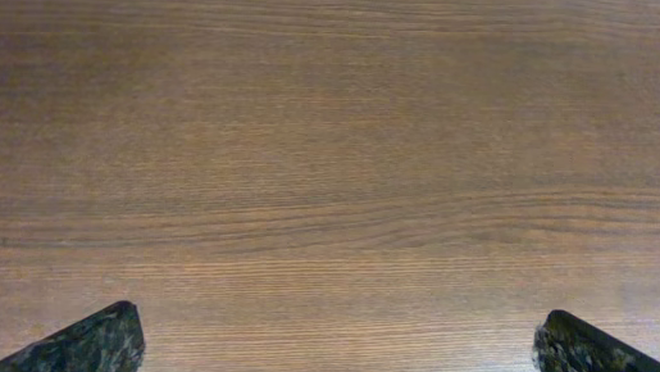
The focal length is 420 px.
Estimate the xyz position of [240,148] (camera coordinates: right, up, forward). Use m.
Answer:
(-0.068, 0.029, 0.322)

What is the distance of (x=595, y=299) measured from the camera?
31.3 cm

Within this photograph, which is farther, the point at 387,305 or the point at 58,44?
the point at 58,44

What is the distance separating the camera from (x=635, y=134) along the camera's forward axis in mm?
335

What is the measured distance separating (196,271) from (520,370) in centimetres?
25.0

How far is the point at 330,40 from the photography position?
33.9 centimetres

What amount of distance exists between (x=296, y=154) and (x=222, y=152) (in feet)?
0.185

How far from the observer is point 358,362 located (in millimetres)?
301

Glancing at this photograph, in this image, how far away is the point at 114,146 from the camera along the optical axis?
1.046ft

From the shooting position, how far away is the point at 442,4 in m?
0.348

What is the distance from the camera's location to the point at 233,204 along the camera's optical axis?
0.315m

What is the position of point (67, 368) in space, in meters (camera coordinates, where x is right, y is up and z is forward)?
(-0.044, -0.030, 0.071)

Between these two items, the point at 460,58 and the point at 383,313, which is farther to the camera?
the point at 460,58

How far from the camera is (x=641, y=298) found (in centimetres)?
31.4

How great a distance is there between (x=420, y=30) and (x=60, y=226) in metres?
0.316

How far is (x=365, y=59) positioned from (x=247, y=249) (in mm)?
176

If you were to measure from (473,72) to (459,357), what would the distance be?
0.737ft

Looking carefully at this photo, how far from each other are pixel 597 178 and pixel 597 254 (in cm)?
6.1

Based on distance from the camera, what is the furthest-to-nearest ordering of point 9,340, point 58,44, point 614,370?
point 58,44 > point 9,340 > point 614,370

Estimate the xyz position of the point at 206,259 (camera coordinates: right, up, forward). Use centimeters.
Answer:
(-8.9, -5.4, 30.8)

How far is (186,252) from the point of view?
30.9 cm

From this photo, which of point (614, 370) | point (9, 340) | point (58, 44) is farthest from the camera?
point (58, 44)

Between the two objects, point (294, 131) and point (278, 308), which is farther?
point (294, 131)
